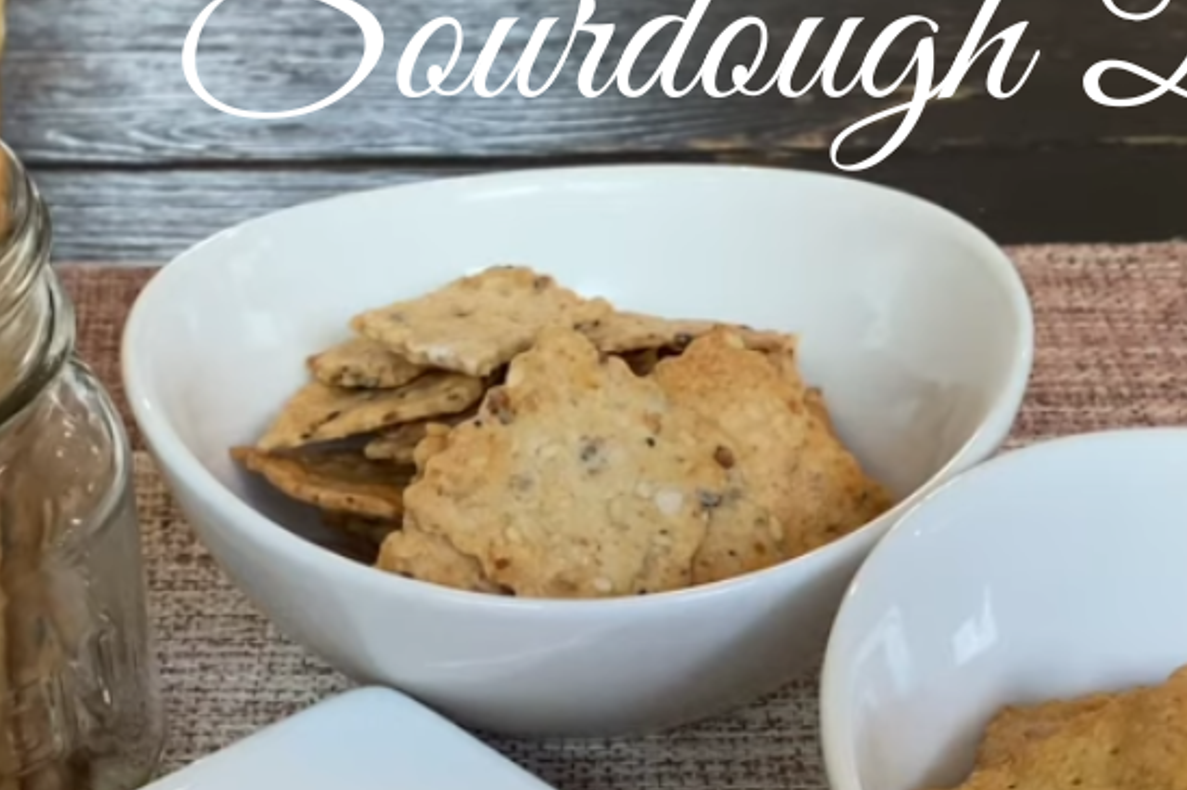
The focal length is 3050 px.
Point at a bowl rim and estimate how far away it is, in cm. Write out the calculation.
Position in the image: (503, 607)
Endpoints: (146, 427), (1025, 358)
Size in pixels = √((1025 − 146)² + (427 − 358)²) = 882 px
True size ≈ 13.2 cm
Distance from the camera = focal length × true size / size in pixels = 3050 × 13.2 / 882 = 45.6 cm
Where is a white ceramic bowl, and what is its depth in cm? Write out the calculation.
Position in the image: (644, 254)
Endpoints: (161, 464), (1025, 356)
Size in pixels = √((1025 − 161)² + (464 − 356)²) = 871 px
True size ≈ 14.3 cm
Distance from the camera = focal length × true size / size in pixels = 3050 × 14.3 / 871 = 50.1 cm
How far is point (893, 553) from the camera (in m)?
0.43
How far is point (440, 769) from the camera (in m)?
0.45
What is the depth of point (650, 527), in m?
0.46
